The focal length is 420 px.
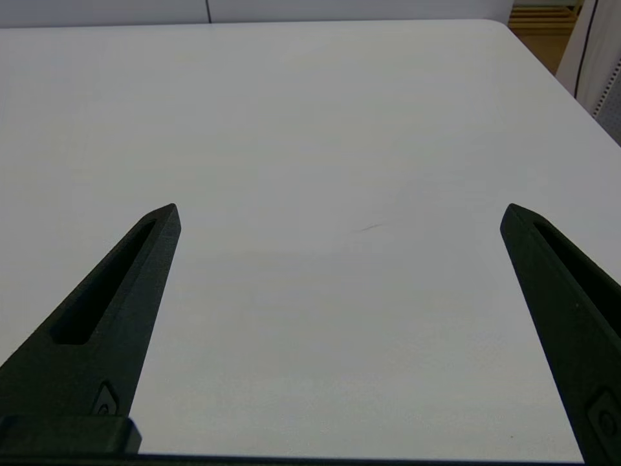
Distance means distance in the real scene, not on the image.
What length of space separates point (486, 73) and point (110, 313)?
0.515 meters

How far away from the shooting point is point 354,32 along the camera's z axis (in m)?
0.565

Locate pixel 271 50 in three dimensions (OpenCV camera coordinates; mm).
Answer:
(-51, -235, 535)

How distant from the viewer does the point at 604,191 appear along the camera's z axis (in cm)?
35.9

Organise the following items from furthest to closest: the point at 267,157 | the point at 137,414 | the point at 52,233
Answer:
the point at 267,157 > the point at 52,233 > the point at 137,414

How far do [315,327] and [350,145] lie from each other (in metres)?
0.194

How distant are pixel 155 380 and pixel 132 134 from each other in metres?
0.261

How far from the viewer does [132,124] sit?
425 millimetres

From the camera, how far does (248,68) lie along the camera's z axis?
501 mm

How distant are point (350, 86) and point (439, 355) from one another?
32.1cm

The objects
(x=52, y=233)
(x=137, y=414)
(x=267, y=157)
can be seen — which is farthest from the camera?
(x=267, y=157)

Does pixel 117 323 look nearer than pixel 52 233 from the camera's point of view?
Yes

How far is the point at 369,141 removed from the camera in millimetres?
403

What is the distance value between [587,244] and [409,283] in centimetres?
14.5

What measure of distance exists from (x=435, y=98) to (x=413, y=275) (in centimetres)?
24.1

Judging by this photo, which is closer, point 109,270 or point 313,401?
point 109,270

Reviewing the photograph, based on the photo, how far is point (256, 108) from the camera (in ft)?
1.451

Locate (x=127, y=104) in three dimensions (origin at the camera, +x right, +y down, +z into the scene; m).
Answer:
(-0.201, -0.141, 0.451)

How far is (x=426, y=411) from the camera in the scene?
0.242 metres

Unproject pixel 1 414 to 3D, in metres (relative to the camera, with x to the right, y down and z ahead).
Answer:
(-0.052, 0.031, 0.068)

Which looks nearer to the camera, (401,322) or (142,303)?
(142,303)

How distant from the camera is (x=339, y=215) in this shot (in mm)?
339

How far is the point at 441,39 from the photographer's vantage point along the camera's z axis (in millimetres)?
547
